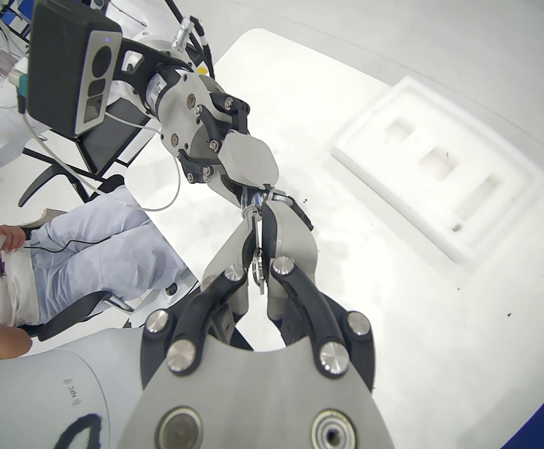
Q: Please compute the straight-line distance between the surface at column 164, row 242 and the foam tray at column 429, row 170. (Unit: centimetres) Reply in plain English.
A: The Euclidean distance from the surface at column 164, row 242 to the foam tray at column 429, row 170 measures 71.2 centimetres.
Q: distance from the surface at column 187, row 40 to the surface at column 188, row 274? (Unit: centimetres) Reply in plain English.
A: The distance from the surface at column 187, row 40 to the surface at column 188, row 274 is 71.0 centimetres.
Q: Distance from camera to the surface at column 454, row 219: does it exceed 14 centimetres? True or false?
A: True.
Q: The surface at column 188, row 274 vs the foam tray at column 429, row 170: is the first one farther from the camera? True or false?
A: True.
